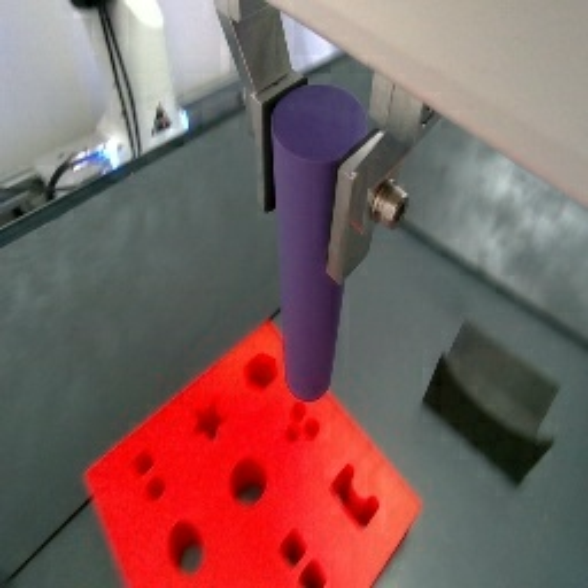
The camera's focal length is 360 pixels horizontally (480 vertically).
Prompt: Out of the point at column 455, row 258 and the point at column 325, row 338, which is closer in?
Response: point at column 325, row 338

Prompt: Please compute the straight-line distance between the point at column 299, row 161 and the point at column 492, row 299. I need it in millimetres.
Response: 543

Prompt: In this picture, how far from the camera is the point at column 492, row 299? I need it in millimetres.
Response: 554

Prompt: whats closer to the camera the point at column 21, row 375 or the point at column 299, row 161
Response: point at column 299, row 161

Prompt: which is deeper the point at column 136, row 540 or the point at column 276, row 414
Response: point at column 276, row 414

